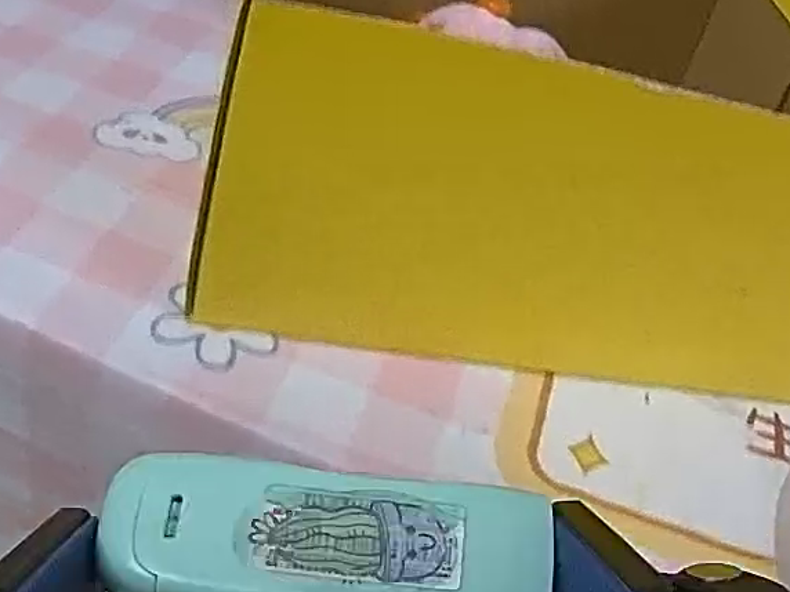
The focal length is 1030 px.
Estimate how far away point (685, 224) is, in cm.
30.3
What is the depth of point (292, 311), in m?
0.33
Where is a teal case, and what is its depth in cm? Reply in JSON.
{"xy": [325, 544], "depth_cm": 13.7}
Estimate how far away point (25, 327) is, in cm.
31.3
